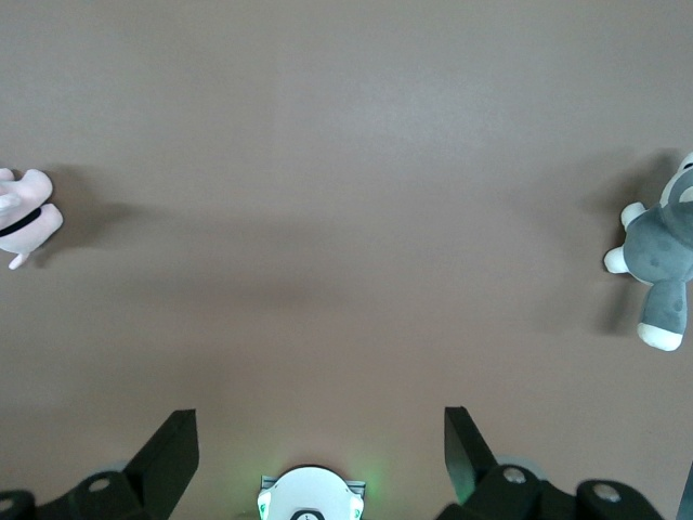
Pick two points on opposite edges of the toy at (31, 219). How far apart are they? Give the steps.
Real size ≈ 11.9 cm
Endpoints: (31, 169), (31, 251)
Apparent size = 251 − 169 = 82 px
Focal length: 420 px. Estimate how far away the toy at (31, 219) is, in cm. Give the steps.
Depth = focal length × real size ÷ apparent size = 420 × 11.9 ÷ 82 = 61.0 cm
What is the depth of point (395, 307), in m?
0.673
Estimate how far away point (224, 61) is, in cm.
58.4
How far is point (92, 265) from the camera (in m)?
0.651
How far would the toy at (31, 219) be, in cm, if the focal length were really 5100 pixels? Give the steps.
Depth = focal length × real size ÷ apparent size = 5100 × 11.9 ÷ 82 = 740.1 cm
